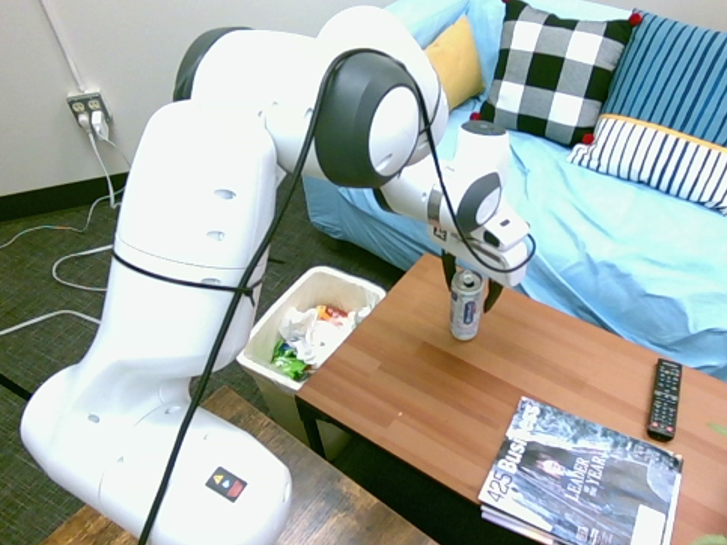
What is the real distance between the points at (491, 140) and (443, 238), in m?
0.243
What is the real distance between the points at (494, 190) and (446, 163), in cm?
7.9
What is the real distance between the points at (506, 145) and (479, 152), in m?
0.057
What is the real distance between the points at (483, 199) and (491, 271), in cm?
19.6
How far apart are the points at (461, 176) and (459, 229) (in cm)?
7.4
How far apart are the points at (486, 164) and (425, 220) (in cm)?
11.8
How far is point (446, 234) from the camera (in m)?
1.037
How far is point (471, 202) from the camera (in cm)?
81.7
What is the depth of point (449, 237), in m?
1.035
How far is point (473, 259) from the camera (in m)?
1.013
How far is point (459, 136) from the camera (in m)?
0.864
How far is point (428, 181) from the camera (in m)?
0.835
